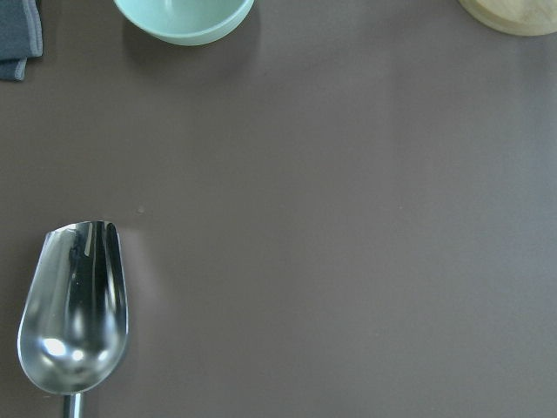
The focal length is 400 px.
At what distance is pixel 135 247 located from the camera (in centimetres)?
38.1

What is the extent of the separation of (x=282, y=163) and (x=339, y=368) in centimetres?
19.4

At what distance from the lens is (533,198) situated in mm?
360

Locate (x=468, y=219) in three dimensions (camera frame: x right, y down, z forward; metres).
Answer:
(0.170, 0.011, 0.363)

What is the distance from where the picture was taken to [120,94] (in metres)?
0.391

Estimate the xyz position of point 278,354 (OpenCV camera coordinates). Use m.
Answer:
(-0.001, 0.134, 0.367)

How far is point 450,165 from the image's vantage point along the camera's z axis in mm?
367

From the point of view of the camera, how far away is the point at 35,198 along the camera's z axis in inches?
15.37

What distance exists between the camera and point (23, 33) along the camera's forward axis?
1.273 feet

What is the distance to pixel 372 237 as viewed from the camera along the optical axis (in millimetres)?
367

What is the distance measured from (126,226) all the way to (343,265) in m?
0.207

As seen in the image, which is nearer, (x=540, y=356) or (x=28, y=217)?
(x=540, y=356)

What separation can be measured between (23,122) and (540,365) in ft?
1.745

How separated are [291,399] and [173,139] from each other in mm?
264

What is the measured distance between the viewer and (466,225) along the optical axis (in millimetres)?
362

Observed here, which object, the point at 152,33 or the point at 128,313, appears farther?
the point at 128,313

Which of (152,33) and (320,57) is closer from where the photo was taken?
(152,33)

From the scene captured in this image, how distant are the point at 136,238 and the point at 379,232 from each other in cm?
22.8

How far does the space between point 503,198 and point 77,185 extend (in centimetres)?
39.8

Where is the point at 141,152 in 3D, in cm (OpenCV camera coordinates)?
(-13.3, -5.3, 38.7)

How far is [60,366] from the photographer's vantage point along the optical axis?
1.128 ft
